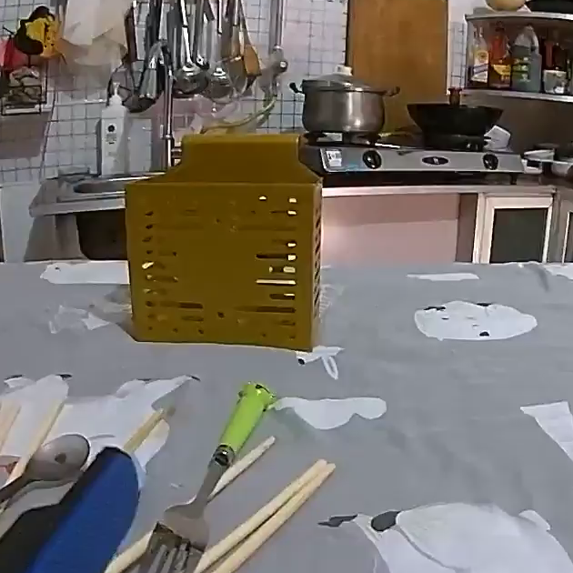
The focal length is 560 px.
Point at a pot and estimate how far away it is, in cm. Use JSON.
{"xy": [336, 103], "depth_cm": 152.8}
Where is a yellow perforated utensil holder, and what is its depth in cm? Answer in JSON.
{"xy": [225, 234], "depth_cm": 41.5}
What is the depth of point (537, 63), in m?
2.03
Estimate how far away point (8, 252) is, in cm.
153.0
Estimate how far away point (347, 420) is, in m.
0.34
